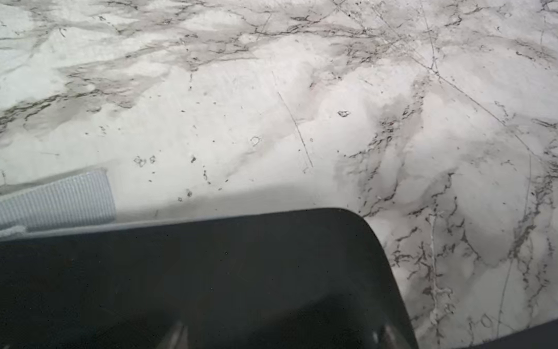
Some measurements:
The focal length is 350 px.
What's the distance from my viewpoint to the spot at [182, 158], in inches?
The camera is 6.5 inches from the spot at [182, 158].

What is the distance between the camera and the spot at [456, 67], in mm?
Roughly 255 millimetres.

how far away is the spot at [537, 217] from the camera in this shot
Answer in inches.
Maybe 7.9 inches.

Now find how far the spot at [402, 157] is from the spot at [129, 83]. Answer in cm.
Around 15.4 centimetres.

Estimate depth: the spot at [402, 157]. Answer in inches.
Around 7.8 inches.

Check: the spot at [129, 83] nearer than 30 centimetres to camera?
Yes

